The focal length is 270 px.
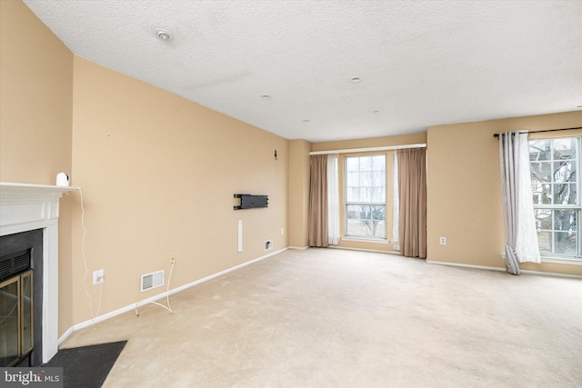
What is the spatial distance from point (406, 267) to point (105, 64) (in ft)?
15.9

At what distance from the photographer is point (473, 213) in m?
4.50

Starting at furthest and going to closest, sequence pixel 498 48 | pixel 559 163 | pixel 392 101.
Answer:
pixel 559 163
pixel 392 101
pixel 498 48

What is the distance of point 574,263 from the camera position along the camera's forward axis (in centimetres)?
395

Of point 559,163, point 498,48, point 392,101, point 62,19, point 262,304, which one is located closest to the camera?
point 62,19

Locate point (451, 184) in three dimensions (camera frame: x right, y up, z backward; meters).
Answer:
(2.81, 0.16, -4.64)

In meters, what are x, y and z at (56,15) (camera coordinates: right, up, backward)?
(-1.63, 1.24, -1.84)

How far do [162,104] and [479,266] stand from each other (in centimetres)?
536

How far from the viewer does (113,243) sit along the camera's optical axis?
8.60 feet

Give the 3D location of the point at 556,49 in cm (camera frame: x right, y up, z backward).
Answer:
(227, 123, -226)

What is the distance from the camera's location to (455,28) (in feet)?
6.46

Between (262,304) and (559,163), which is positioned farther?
(559,163)

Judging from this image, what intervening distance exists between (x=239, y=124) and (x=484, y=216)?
4.35m

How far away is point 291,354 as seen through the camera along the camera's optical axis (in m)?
2.01

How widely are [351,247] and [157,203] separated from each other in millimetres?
4185

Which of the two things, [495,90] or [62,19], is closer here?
[62,19]

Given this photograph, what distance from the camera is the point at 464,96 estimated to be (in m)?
3.34

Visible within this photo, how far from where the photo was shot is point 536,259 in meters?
4.04

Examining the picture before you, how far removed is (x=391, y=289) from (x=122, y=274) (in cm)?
313

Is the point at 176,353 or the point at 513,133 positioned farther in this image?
the point at 513,133

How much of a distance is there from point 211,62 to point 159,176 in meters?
1.43

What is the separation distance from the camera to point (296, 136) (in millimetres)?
5680

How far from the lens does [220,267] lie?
3.96 m
